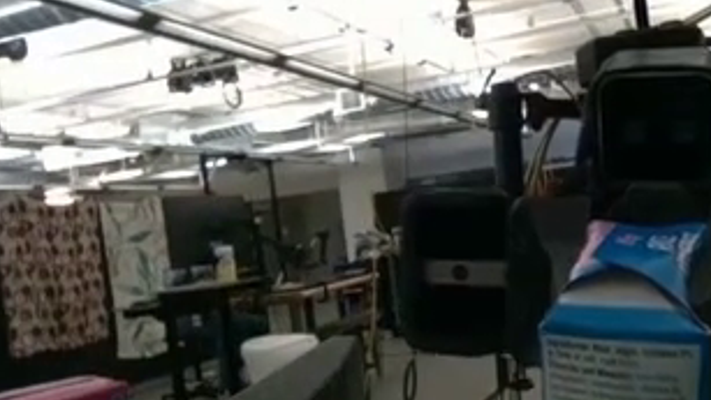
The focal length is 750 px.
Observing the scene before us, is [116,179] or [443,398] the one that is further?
[116,179]

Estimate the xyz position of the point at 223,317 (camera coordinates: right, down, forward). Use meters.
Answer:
(-0.727, 0.673, 4.396)

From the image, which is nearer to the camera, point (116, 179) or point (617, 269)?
point (617, 269)

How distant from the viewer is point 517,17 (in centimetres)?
559.4

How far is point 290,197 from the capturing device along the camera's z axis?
557.7cm

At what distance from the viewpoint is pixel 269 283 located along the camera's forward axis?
15.434 feet

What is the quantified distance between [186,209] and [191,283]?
0.452m

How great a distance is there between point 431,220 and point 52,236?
591.7 cm

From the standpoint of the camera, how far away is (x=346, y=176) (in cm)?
563.8

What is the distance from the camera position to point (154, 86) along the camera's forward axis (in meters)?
5.860

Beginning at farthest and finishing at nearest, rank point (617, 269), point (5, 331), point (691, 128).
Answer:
1. point (5, 331)
2. point (691, 128)
3. point (617, 269)

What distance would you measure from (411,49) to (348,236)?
146.9 centimetres

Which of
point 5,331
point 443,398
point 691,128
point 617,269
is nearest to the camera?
point 617,269

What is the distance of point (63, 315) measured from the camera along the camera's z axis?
5681mm

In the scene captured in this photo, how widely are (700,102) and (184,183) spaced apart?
5759mm

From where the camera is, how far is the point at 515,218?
0.802 feet

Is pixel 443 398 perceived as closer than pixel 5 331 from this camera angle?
Yes

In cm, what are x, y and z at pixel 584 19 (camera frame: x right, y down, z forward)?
(172.0, -135.8, 549.2)

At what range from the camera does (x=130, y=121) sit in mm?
5869

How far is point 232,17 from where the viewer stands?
5.267 metres

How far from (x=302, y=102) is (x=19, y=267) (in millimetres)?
2260

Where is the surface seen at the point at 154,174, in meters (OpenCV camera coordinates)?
(-1.453, -0.180, 5.869)

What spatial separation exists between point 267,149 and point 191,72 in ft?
2.518
